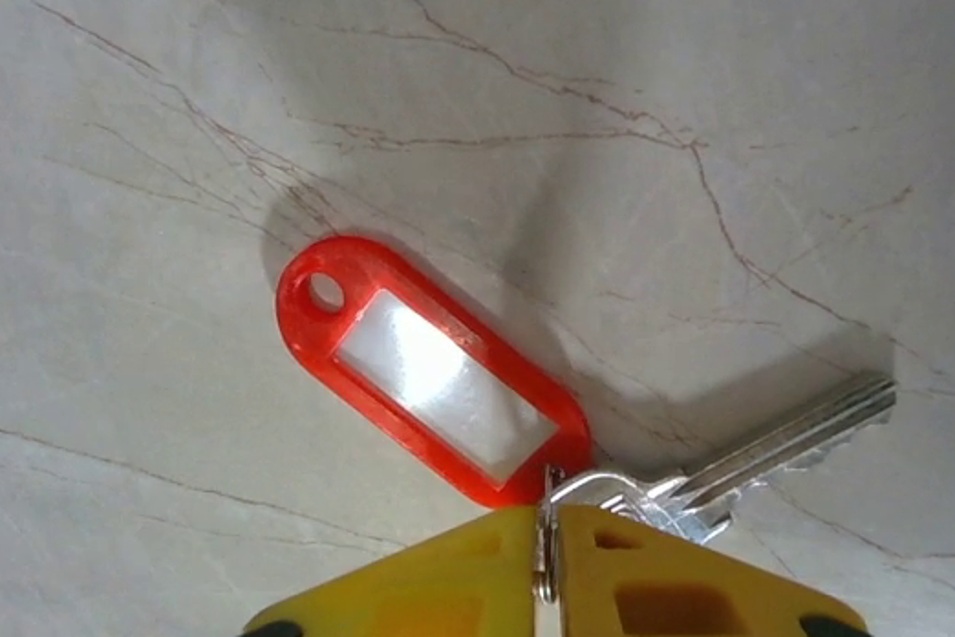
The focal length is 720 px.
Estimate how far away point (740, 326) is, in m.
0.089
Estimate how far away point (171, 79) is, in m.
0.091
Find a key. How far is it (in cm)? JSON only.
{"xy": [686, 502], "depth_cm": 9.7}
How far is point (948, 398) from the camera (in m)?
0.087
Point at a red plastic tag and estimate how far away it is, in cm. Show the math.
Location: (390, 345)
Edge pixels: (291, 262), (545, 466)
Apparent size = sqrt((545 - 291)**2 + (466 - 262)**2) = 326 px
Physical size ~ 4.4 cm
Depth = focal length * physical size / apparent size = 720 * 4.4 / 326 = 9.7 cm
